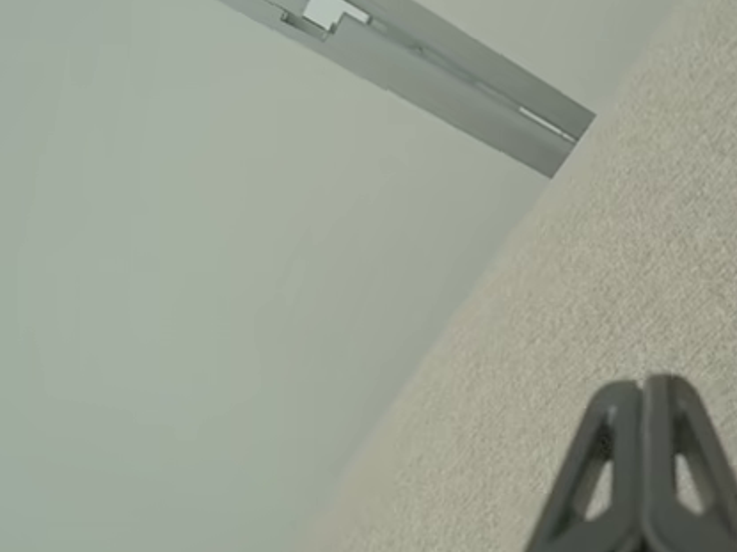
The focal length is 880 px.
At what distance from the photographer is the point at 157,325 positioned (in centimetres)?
89.2

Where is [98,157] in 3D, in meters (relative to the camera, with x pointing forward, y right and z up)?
(0.805, -0.209, 0.094)

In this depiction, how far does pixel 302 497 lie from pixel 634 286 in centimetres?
78.2

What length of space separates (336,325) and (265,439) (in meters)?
0.163

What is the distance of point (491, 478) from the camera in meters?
0.330

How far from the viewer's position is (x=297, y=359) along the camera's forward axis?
2.988 feet

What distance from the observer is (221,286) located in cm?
87.0

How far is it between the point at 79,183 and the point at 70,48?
0.114 meters

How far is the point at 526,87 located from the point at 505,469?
0.504 meters

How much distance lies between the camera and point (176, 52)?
754 mm

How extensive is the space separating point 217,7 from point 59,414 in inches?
17.32

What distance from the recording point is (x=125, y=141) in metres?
0.797

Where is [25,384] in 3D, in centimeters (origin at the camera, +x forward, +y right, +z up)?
(93.2, -31.0, -10.4)

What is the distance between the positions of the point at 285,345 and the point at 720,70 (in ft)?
2.140

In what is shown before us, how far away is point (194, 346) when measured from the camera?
90.7cm

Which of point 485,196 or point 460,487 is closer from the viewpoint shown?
point 460,487

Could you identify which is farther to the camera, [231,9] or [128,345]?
[128,345]

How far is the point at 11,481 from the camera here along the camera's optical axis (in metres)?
1.001

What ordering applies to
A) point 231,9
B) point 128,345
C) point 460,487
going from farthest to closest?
point 128,345, point 231,9, point 460,487

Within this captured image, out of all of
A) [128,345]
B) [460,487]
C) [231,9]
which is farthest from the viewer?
[128,345]

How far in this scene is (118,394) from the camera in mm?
938

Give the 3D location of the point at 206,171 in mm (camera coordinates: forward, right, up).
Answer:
(808, -127, 86)
